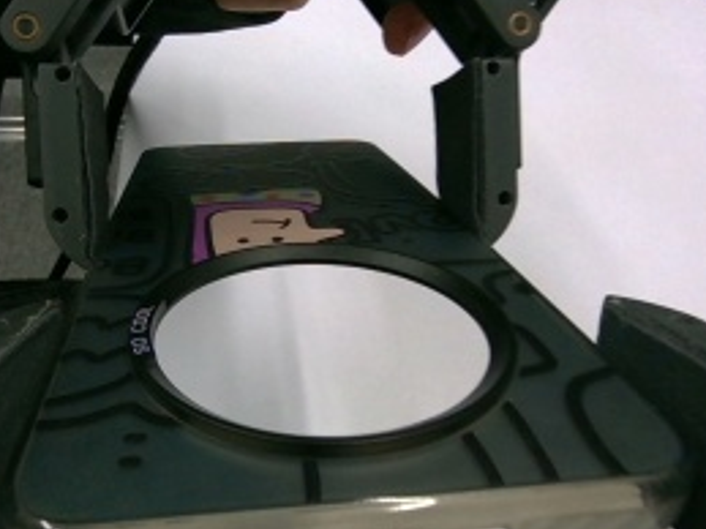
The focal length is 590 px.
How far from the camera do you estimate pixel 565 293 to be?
300 mm

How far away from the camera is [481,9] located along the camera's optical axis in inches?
5.10

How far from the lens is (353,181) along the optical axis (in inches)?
6.29

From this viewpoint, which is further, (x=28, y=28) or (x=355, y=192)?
(x=355, y=192)

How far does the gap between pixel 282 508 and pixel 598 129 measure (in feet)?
1.319

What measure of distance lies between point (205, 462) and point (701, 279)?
32.0cm

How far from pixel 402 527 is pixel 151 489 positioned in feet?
0.092

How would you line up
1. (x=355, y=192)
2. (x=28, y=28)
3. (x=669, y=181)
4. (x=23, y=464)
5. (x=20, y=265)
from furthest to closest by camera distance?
(x=20, y=265) → (x=669, y=181) → (x=355, y=192) → (x=28, y=28) → (x=23, y=464)

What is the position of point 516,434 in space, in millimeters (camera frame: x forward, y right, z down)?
(77, 20, 21)

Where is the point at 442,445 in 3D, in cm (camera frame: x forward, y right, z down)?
(7.3, 1.1, 2.2)

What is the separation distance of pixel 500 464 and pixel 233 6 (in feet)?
0.542

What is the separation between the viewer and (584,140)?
0.398 metres

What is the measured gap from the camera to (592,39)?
504mm

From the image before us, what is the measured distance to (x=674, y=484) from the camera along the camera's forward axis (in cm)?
6.9

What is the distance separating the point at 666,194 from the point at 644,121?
8.0 centimetres

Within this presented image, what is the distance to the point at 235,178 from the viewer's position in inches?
6.11

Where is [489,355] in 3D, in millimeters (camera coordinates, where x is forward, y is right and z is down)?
(93, 20, 14)

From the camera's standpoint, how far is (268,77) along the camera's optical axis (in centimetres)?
39.3

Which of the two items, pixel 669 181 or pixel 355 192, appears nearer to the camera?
pixel 355 192

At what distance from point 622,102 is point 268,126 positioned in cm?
25.3

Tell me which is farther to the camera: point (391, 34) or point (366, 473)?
point (391, 34)

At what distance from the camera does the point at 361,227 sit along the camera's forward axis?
134mm

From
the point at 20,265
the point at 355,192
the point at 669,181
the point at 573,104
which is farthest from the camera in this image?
the point at 20,265
